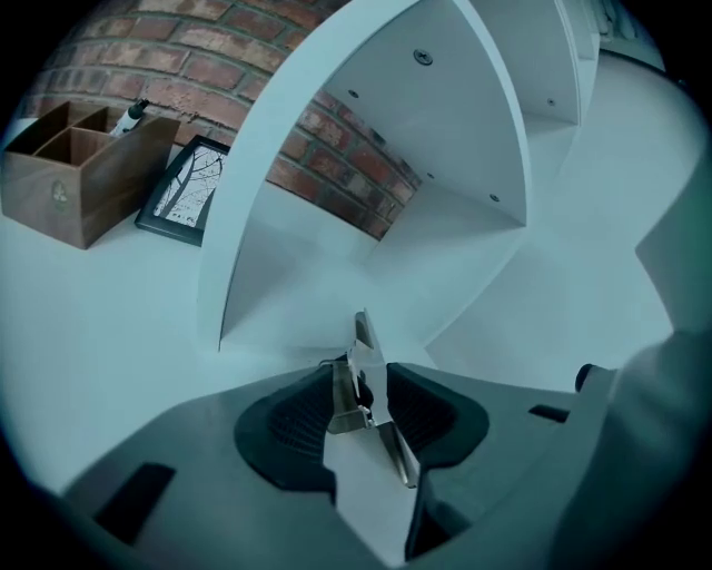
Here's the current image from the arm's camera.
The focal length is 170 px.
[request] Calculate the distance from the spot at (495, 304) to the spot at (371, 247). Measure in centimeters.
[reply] About 30.8 centimeters.
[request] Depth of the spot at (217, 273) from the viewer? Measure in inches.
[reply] About 2.5 inches.
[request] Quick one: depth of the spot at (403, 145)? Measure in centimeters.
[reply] About 21.9 centimeters.
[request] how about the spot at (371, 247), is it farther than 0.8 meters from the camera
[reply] No.
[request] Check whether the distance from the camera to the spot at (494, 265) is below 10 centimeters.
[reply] No.
